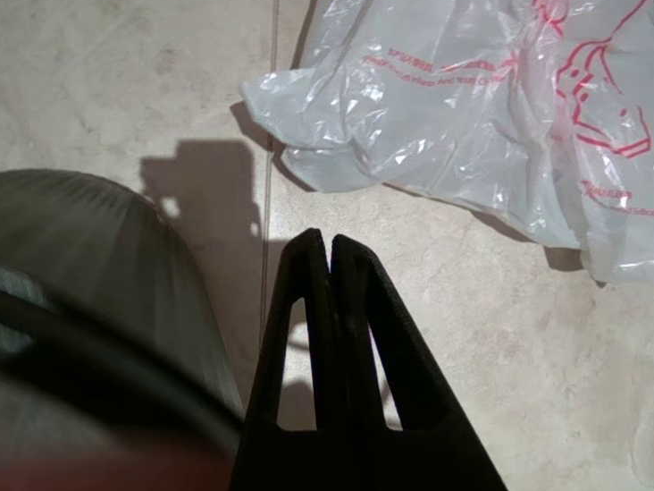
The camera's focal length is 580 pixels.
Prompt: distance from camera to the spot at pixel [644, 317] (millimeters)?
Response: 432 mm.

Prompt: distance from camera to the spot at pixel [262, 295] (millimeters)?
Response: 393 mm.

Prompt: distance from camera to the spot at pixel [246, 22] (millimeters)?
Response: 411 mm.

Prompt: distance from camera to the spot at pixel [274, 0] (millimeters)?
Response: 414 mm.

